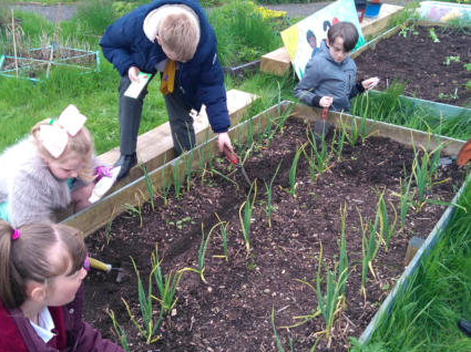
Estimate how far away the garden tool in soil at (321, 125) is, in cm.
337.3
